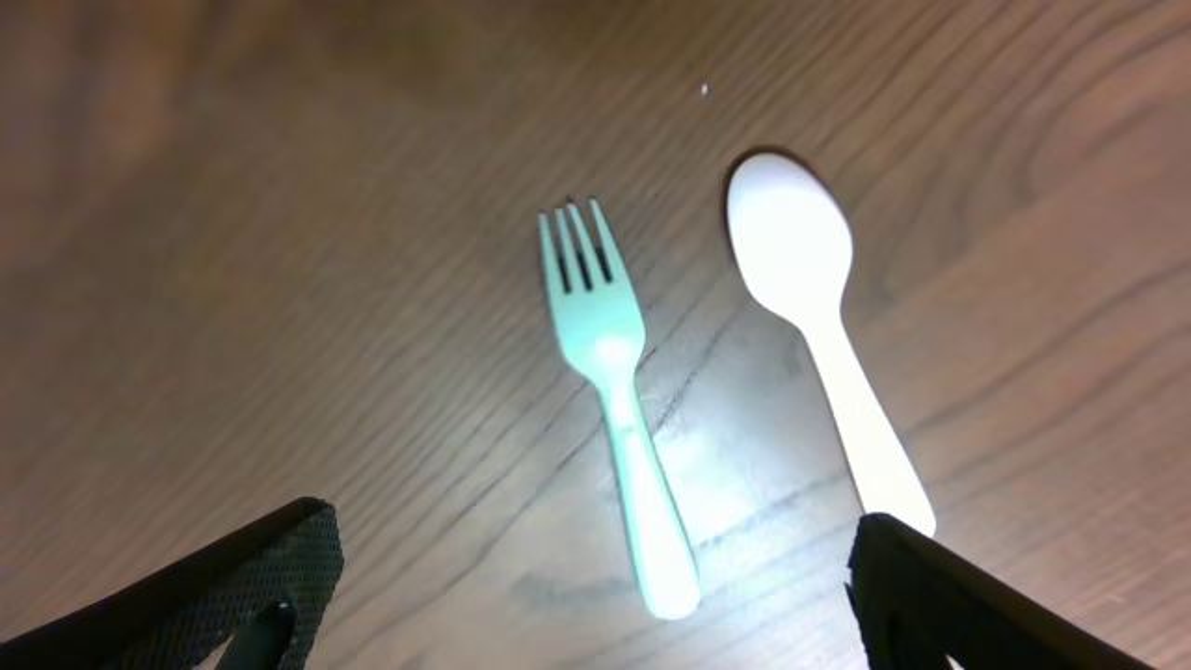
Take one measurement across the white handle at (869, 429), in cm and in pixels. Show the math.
Physical span ≈ 1.7 cm
Opposite edges: (842, 441), (888, 422)
Span in pixels = √((888 - 842)² + (441 - 422)²) = 50 px
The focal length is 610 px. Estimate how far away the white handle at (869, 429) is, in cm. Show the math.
Distance = focal length × physical span / span in pixels = 610 × 1.7 / 50 = 20.7 cm
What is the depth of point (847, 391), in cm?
20.2
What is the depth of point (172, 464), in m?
0.197
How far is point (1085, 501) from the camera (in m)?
0.229
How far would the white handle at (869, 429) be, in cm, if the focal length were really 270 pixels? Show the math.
Distance = focal length × physical span / span in pixels = 270 × 1.7 / 50 = 9.2 cm
